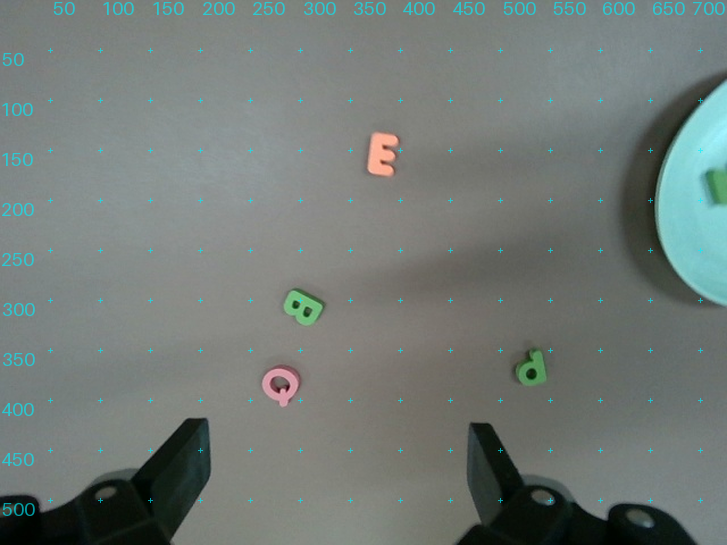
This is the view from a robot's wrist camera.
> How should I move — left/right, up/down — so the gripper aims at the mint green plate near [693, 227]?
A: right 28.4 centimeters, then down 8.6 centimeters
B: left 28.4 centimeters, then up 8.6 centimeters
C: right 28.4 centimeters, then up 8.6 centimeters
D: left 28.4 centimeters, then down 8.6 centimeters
C
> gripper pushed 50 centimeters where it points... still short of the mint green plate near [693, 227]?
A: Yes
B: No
B
